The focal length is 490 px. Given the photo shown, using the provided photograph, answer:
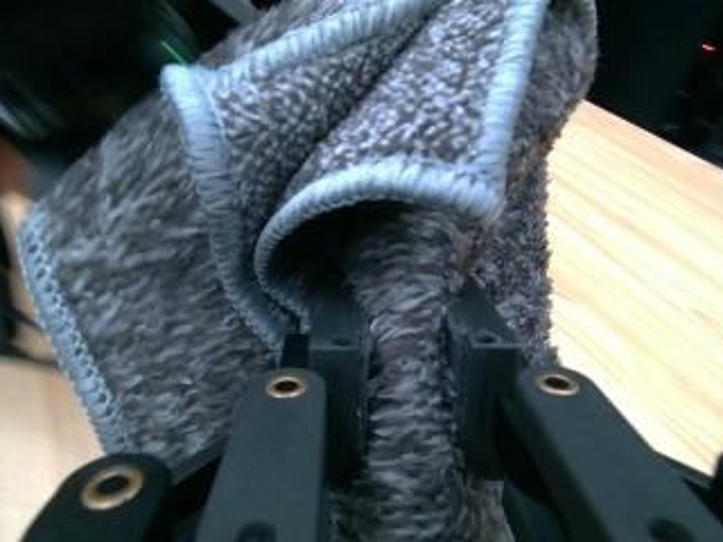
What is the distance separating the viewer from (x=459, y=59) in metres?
0.08

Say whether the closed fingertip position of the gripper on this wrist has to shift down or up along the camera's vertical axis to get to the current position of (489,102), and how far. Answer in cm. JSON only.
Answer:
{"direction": "up", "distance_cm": 3.6}

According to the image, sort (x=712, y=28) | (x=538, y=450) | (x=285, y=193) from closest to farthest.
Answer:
1. (x=538, y=450)
2. (x=285, y=193)
3. (x=712, y=28)

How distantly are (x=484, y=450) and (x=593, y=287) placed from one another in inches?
9.91

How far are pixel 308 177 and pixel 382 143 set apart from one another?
13mm

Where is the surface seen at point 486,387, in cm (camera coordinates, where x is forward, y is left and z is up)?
(7.8, -2.0, -1.8)

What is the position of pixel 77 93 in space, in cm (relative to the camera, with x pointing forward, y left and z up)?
(10.5, 6.2, 3.9)

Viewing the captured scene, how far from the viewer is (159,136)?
8.3 cm

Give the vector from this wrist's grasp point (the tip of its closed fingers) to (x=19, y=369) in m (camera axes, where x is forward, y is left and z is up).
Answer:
(0.117, 0.171, -0.039)

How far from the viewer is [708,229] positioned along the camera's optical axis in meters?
0.36

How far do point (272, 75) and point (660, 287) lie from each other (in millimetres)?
303

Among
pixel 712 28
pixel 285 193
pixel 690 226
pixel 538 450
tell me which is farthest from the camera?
pixel 712 28

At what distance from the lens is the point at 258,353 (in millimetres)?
94

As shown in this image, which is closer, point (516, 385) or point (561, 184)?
point (516, 385)

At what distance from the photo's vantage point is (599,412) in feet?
0.21

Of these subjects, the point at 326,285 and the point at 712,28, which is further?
the point at 712,28

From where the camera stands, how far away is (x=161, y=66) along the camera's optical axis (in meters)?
0.11

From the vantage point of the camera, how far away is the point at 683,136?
1.60 m

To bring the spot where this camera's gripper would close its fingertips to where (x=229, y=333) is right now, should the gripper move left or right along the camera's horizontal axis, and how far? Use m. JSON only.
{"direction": "left", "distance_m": 0.031}

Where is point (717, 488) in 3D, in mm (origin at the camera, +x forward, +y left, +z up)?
(59, -42, -26)

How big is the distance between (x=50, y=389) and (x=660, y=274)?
0.35m

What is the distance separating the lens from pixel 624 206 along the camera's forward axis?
0.37 metres

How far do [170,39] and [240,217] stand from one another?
0.06m

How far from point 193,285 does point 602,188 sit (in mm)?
373

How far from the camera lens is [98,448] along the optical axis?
20.4cm

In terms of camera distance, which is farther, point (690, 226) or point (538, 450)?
point (690, 226)

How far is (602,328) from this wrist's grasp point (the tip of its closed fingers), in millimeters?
210
